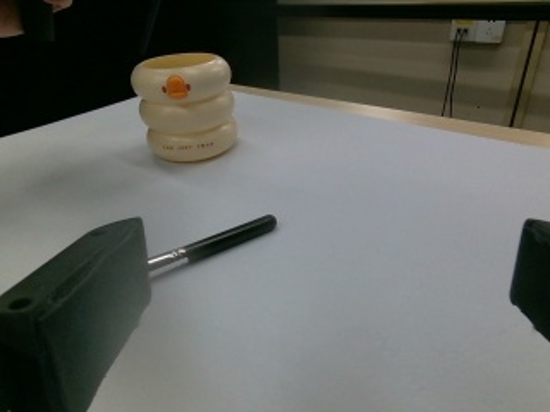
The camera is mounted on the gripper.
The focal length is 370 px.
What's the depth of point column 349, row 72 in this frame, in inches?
That's 63.4 in.
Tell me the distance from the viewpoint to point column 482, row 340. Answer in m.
0.191 m from the camera.
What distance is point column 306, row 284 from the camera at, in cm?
Somewhere near 24.0 cm.
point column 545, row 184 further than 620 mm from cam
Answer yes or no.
No.
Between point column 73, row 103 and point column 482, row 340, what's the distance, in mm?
About 964 mm apart.
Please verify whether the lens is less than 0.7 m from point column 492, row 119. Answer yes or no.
No.
